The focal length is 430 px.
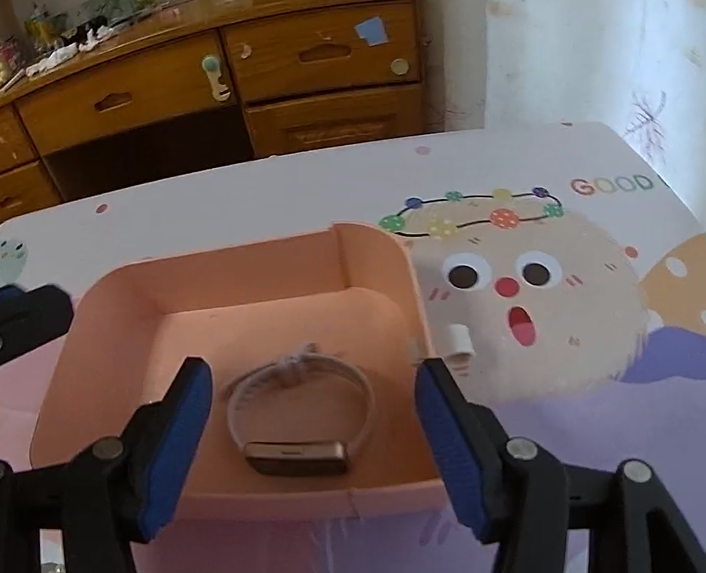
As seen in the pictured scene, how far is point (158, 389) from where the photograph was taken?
0.676ft

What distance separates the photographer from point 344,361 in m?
0.203

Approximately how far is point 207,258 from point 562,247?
21.4cm

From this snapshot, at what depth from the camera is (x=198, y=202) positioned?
320 millimetres

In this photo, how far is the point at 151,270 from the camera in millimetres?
213

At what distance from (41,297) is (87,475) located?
80mm

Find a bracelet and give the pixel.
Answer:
(302, 415)

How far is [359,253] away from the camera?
0.714 ft

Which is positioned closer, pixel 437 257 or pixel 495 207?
pixel 437 257

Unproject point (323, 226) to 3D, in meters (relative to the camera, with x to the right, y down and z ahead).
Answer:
(-0.020, -0.041, 0.283)

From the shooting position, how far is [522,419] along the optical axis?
0.179 meters

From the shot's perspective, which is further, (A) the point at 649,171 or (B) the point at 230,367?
(A) the point at 649,171

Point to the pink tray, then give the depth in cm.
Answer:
(243, 277), 22.4 cm

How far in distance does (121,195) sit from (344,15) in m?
0.486

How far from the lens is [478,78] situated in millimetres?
486

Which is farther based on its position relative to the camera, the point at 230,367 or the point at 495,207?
the point at 495,207

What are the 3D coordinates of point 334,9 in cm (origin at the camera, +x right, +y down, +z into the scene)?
(-2.1, -45.3, 58.3)

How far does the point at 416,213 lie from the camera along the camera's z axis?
0.282 meters

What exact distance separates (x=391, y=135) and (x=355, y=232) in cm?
63.2
